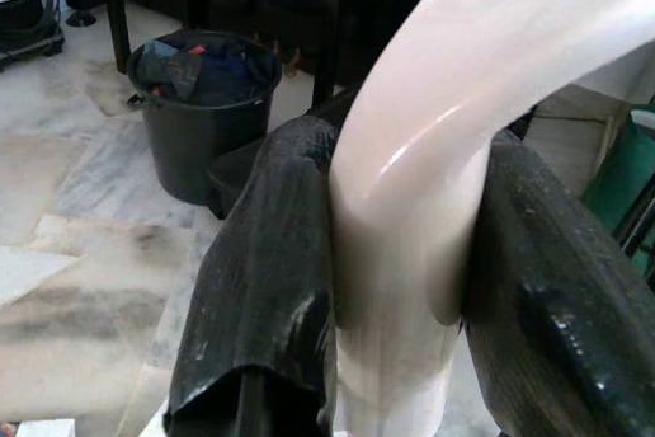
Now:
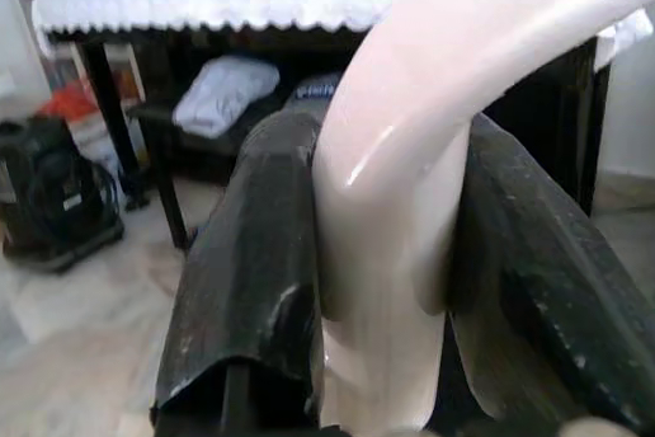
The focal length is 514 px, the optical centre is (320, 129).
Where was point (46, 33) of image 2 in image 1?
out of view
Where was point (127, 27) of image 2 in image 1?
out of view
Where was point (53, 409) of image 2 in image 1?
out of view
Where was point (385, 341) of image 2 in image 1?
moved
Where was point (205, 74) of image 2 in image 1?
out of view
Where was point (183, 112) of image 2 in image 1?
out of view
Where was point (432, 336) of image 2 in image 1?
on the gripper
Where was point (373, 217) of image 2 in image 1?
moved
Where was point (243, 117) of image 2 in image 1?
out of view
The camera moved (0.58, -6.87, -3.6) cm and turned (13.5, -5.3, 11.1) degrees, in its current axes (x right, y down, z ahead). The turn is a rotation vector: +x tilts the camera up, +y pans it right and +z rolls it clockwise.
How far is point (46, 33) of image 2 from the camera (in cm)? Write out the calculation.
In image 1: out of view, so can't triangulate
Depth by eye ~ 144.0 cm
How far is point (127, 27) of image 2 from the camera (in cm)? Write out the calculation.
In image 1: out of view, so can't triangulate
Depth by eye ~ 126.0 cm
